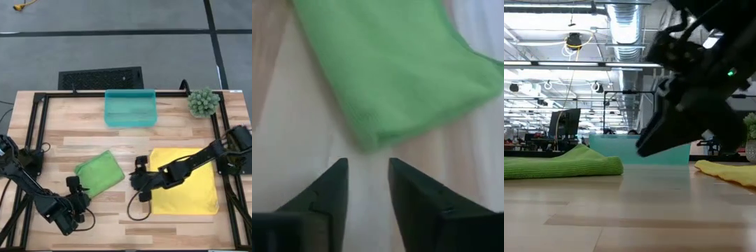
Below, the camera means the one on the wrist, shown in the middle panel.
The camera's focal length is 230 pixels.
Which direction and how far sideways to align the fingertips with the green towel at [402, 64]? 3.2cm to the right
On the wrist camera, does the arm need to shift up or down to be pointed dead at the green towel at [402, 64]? Up
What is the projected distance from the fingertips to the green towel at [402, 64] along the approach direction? 8.1cm
